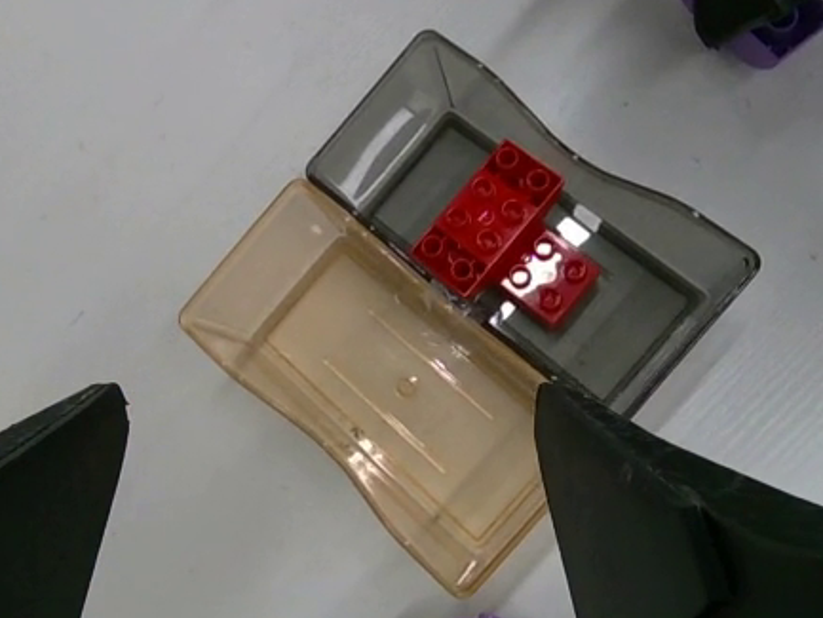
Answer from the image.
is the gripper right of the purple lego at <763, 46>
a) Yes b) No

b

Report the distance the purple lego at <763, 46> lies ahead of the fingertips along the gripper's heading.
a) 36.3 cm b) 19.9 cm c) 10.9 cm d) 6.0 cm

b

